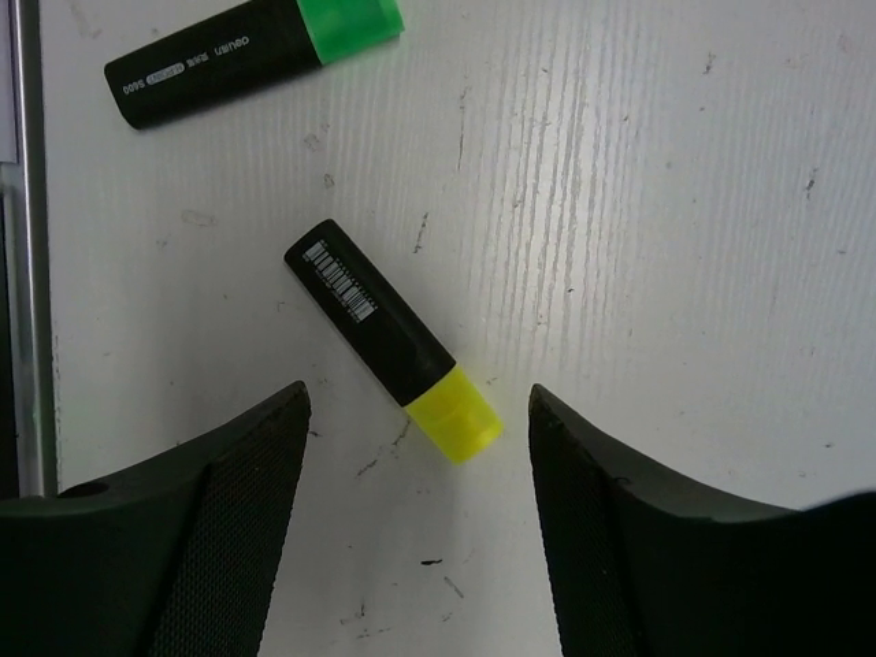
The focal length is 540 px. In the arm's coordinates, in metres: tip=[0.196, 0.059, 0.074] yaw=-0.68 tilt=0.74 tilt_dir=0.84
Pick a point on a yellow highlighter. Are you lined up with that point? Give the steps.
Yellow highlighter: pixel (405, 356)
Going straight down, the gripper lands at: (415, 360)
Gap right in the picture ≈ -0.003 m
Gap up in the picture ≈ 0.001 m
Picture right, in the arm's axes = (cos(yaw), sin(yaw)) = (cos(-0.68), sin(-0.68)) = (0.778, -0.629)
Picture up, in the arm's axes = (-sin(yaw), cos(yaw)) = (0.629, 0.778)
Move = gap right × picture right + gap up × picture up = -0.003 × (0.778, -0.629) + 0.001 × (0.629, 0.778) = (-0.002, 0.003) m
Goal = tip + move = (0.196, 0.059) + (-0.002, 0.003) = (0.194, 0.062) m
Distance to move = √((-0.002)² + 0.003²) = 0.004 m
Lined up (within 0.02 m)? 0.004 < 0.02, so yes
